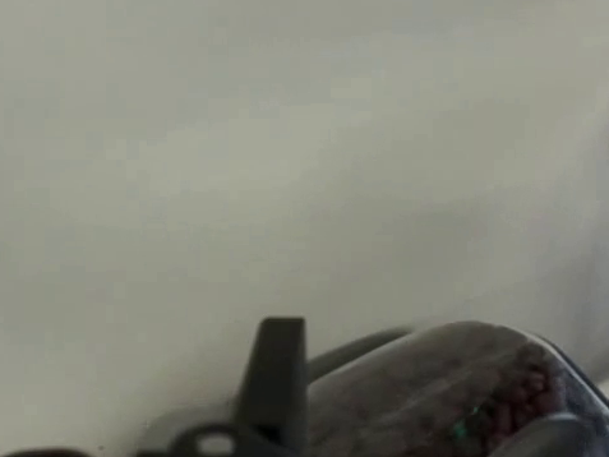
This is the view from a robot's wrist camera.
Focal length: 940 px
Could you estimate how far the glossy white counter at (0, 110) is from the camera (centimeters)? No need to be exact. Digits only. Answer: 22
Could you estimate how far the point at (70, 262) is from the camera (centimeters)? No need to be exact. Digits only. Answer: 25
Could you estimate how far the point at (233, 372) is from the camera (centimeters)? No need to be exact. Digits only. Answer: 30
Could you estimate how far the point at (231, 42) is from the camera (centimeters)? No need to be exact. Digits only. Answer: 24
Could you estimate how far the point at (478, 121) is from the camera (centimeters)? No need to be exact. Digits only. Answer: 30
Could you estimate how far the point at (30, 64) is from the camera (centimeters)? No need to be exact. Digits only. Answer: 22
